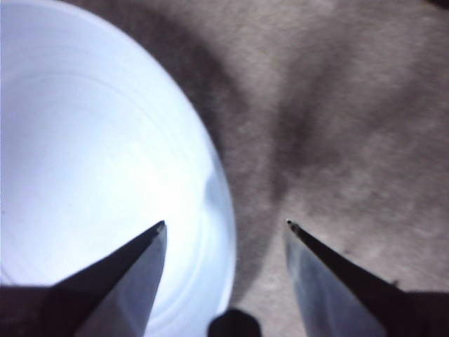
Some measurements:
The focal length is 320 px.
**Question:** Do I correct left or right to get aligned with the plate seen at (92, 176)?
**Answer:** Left

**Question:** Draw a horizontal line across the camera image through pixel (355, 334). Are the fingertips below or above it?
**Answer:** Above

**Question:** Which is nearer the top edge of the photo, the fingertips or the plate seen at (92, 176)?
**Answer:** The plate seen at (92, 176)

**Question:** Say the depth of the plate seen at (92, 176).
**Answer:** Roughly 6.7 inches

